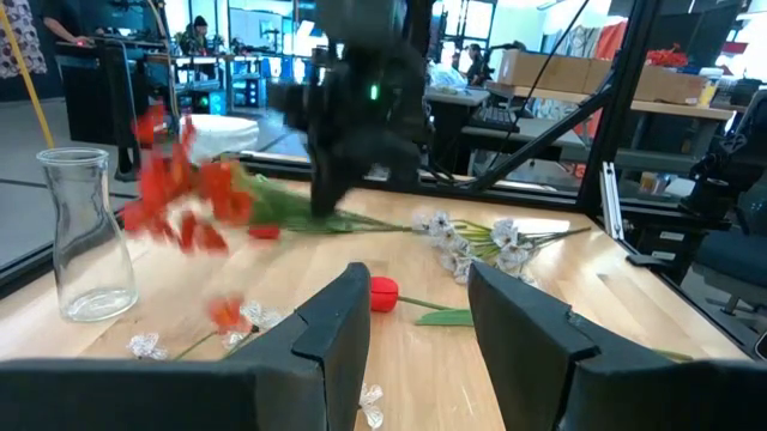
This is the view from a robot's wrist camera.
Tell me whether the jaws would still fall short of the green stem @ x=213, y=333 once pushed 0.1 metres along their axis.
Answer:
yes
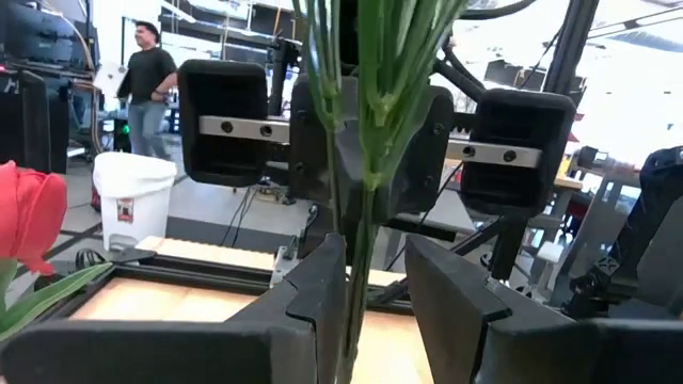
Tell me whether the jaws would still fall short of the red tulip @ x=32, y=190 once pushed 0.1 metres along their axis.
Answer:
no
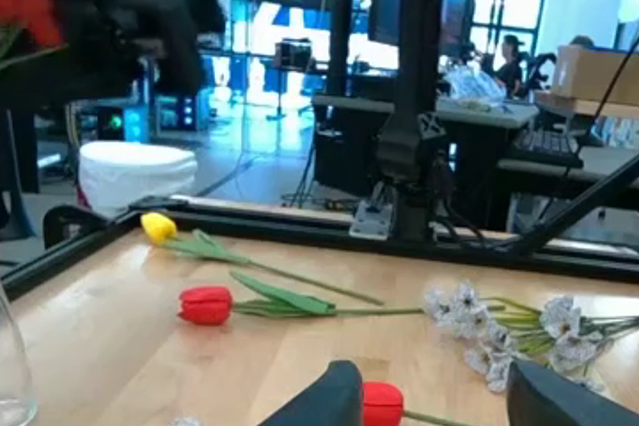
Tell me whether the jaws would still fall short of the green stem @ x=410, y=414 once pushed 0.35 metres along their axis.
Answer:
no
